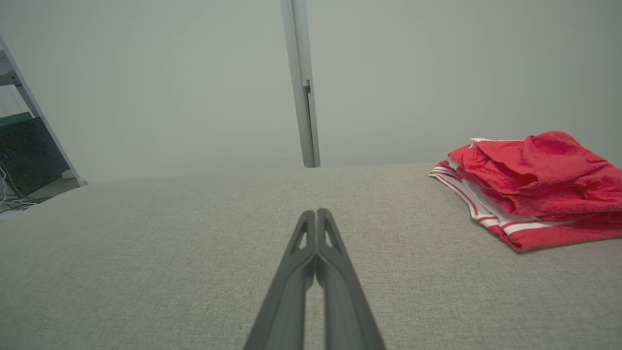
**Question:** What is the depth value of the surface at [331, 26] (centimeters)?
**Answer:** about 60.1 centimeters

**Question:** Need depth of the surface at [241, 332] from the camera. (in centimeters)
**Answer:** about 18.6 centimeters

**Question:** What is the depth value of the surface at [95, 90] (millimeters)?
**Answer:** about 779 millimeters

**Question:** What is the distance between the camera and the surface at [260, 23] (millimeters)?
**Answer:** about 631 millimeters

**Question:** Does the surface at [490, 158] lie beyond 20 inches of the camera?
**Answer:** no

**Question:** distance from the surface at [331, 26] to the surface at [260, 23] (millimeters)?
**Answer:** about 193 millimeters

